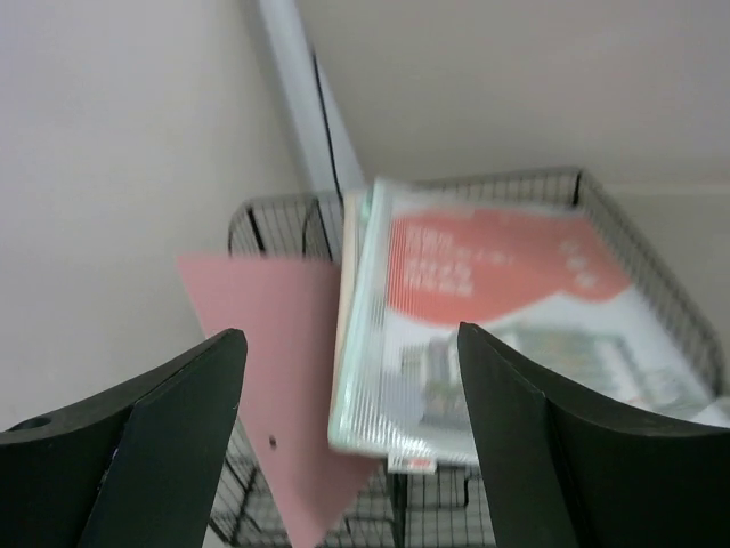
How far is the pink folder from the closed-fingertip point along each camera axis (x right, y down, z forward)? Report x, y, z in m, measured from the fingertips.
(-0.072, 0.000, 0.239)
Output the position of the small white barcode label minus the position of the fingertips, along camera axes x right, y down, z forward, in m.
(0.025, 0.082, 0.092)
